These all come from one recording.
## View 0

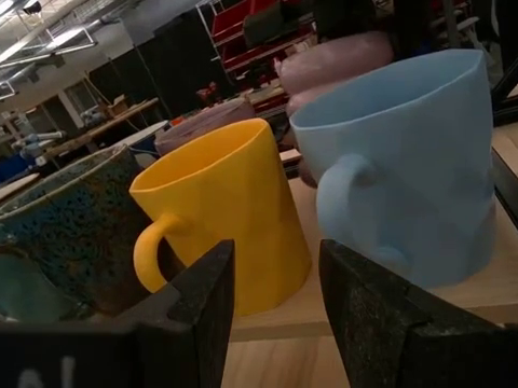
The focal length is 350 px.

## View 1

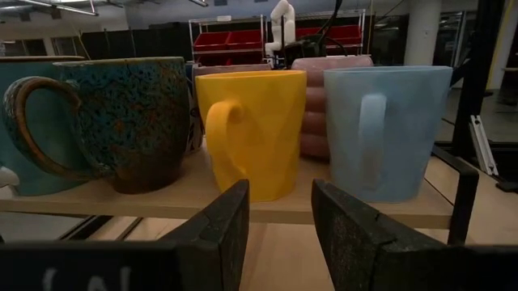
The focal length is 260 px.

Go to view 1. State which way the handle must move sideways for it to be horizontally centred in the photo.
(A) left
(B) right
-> A
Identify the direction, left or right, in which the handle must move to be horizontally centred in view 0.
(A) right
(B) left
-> A
